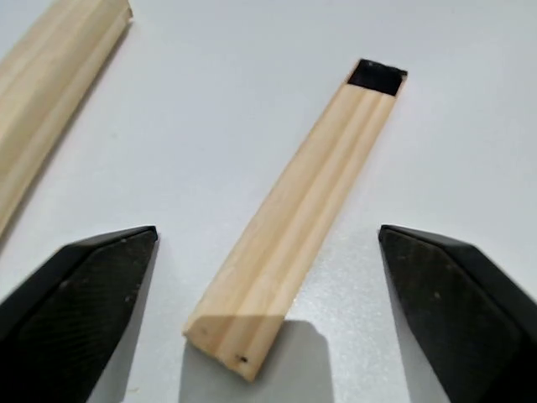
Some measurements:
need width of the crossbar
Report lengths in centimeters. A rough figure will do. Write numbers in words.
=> Three centimetres
